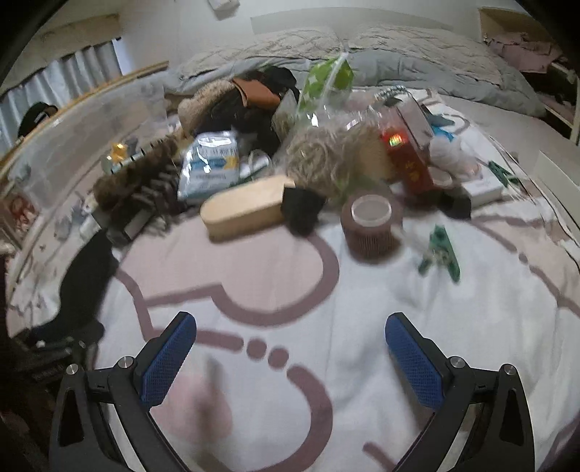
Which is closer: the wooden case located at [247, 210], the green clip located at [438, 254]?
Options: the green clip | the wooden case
the green clip
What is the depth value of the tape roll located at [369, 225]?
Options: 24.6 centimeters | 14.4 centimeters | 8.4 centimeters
14.4 centimeters
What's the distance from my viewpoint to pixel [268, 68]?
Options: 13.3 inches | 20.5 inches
13.3 inches
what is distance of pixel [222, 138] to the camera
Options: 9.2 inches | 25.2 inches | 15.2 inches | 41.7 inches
9.2 inches
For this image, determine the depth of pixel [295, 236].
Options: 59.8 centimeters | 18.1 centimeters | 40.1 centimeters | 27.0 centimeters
18.1 centimeters
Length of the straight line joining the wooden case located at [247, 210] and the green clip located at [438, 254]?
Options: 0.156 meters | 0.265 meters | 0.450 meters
0.156 meters
